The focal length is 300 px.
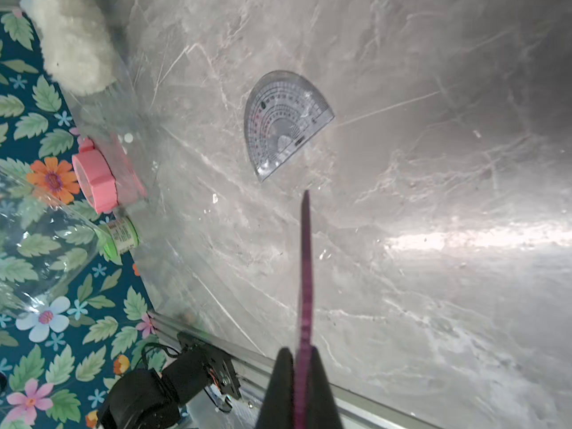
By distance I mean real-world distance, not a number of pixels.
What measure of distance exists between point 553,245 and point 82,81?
0.406 meters

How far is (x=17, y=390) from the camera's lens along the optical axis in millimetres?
633

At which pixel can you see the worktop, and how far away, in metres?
[496,142], 0.129 metres

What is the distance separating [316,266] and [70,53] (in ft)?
1.019

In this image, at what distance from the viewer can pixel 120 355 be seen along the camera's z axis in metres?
0.750

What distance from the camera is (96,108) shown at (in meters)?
0.515

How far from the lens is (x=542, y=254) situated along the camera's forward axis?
0.133 meters

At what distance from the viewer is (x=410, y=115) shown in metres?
0.150

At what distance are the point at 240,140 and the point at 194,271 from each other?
10.03 inches

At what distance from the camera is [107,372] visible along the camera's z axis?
2.399 feet

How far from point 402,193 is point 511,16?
0.087 m

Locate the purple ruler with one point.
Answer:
[306, 266]

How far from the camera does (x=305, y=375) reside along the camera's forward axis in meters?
0.084

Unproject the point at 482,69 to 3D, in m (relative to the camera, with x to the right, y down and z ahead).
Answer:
(0.084, -0.058, 0.122)

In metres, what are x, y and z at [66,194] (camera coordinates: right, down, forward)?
(-0.513, -0.047, 0.703)

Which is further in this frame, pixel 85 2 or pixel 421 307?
pixel 85 2

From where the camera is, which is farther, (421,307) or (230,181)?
(230,181)

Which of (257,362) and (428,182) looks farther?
(257,362)

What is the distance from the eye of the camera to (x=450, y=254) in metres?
0.163
